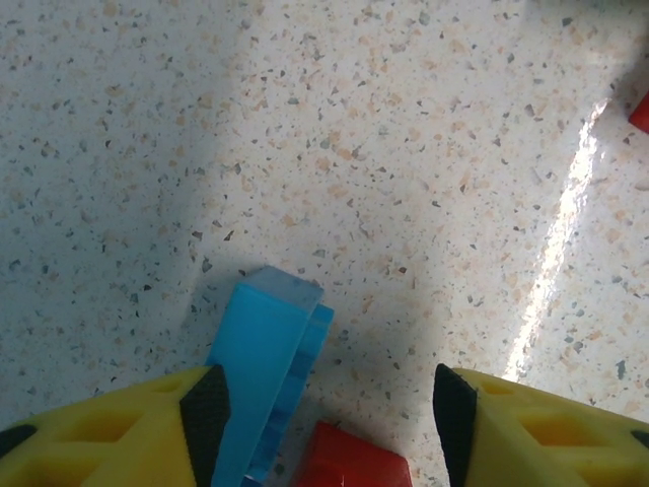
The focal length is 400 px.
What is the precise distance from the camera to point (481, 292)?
0.12 metres

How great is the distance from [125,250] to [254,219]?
0.142ft

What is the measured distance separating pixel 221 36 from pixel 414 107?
6.2 centimetres

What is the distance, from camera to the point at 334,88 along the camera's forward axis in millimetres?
117

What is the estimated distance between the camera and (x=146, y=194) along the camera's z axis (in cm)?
12.4

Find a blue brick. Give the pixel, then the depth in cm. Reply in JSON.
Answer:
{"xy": [266, 366], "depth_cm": 9.3}

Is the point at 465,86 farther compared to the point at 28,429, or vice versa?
the point at 465,86

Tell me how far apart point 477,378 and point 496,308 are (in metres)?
0.04

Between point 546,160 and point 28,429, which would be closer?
point 28,429

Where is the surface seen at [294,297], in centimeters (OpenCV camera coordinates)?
(-0.7, 1.4, 9.8)

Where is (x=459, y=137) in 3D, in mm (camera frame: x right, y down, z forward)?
(40, -31, 116)

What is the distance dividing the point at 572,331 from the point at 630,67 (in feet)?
0.25

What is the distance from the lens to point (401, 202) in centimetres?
11.8

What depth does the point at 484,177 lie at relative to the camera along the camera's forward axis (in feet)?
0.38

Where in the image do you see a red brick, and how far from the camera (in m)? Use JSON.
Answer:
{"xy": [350, 462], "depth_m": 0.113}

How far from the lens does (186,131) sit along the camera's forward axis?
12.1 cm

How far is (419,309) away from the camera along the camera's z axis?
12.1cm

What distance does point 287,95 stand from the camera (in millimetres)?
118

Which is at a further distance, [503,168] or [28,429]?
[503,168]
